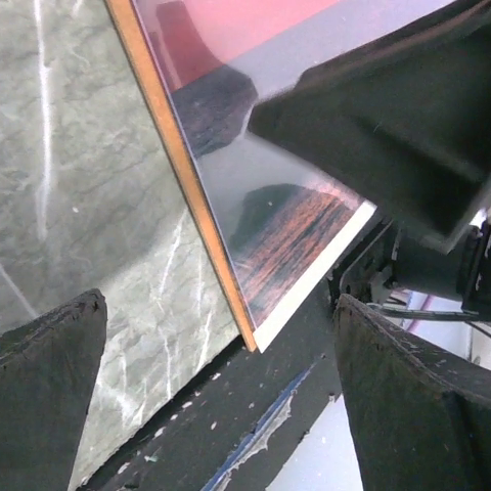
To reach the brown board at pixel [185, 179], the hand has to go left.
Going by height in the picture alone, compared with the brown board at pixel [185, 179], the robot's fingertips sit lower.
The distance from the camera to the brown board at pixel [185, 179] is 19 cm.
